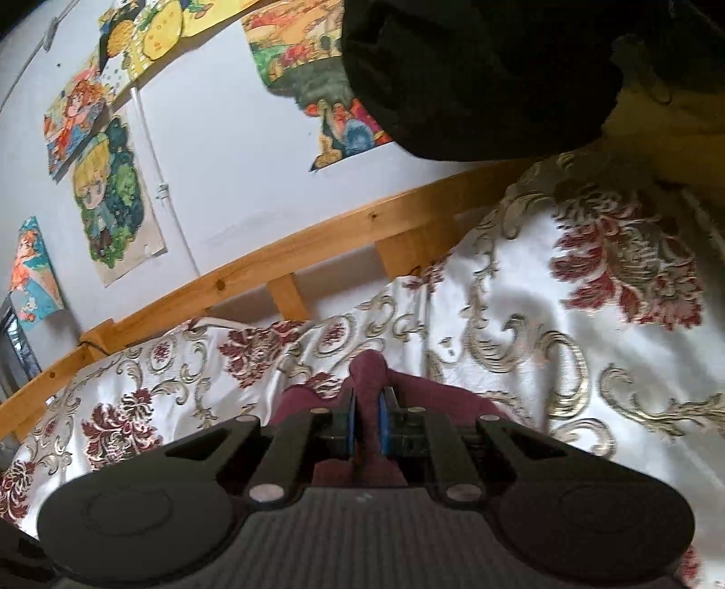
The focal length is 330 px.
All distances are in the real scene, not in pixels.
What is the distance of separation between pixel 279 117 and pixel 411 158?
0.783 feet

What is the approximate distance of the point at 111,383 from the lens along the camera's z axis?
451 millimetres

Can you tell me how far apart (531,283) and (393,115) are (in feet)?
0.62

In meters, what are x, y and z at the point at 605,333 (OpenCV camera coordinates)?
(0.174, 0.014, 0.200)

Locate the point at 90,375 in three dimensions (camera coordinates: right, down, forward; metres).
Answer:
(-0.519, 0.115, 0.468)

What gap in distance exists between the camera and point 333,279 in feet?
1.76

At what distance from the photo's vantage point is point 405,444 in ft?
0.28

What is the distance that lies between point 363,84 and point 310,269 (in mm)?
325

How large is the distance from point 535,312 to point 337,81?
473mm

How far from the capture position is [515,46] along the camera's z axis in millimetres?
153

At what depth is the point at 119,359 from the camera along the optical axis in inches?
19.51

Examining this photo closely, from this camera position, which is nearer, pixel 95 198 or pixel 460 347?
pixel 460 347

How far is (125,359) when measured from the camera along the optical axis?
497 mm

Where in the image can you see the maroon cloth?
(369, 376)

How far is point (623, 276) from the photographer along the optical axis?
0.692ft

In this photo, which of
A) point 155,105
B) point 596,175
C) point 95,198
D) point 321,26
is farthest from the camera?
point 95,198

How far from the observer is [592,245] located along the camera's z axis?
239 mm

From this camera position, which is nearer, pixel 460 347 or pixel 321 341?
pixel 460 347
